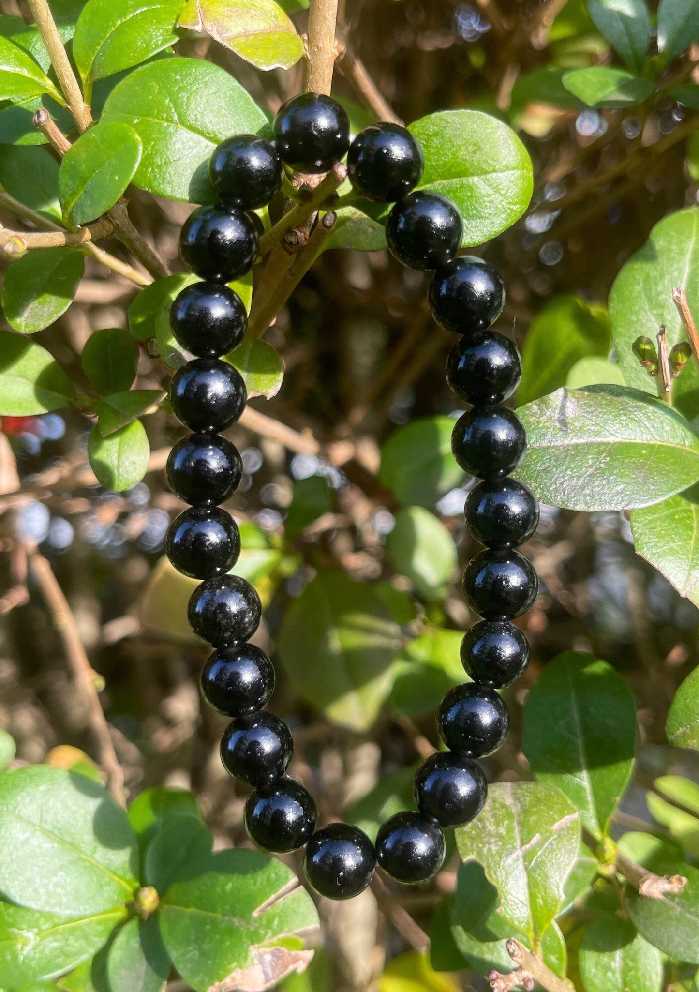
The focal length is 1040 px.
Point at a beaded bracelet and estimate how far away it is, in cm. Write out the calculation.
Position in the image: (220, 474)
Edge pixels: (309, 93), (369, 879)
Apparent span = √((369 - 309)² + (879 - 93)²) = 788 px
Physical span ≈ 8.5 cm
Depth = focal length × physical span / apparent span = 1040 × 8.5 / 788 = 11.2 cm
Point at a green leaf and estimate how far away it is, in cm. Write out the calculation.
Position in the image: (581, 734)
Edge pixels: (567, 651), (599, 837)
Apparent span = √((599 - 567)² + (837 - 651)²) = 189 px
Physical span ≈ 2.3 cm
Depth = focal length × physical span / apparent span = 1040 × 2.3 / 189 = 12.7 cm
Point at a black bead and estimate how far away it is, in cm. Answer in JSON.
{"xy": [311, 133], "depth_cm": 10.0}
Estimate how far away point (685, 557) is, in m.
0.11
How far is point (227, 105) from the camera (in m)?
0.11
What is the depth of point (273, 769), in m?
0.11
